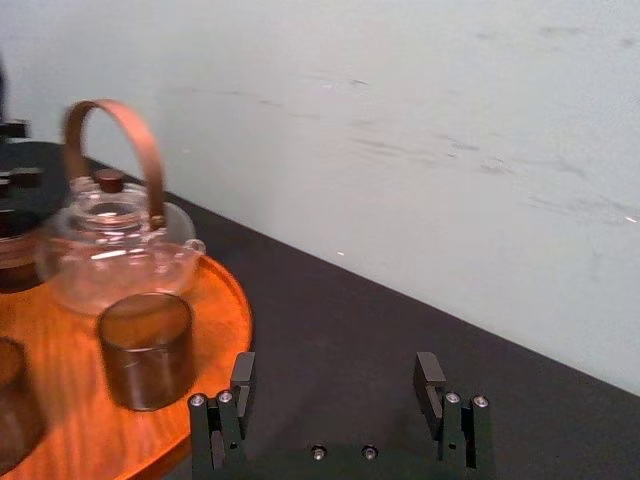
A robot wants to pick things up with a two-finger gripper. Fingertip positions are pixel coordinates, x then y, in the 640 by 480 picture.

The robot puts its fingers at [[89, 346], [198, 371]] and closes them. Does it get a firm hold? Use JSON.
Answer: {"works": true}

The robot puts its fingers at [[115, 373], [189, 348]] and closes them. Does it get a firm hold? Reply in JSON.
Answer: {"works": false, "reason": "too_narrow"}

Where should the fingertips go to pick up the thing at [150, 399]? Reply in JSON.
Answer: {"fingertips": [[84, 361], [208, 339]]}

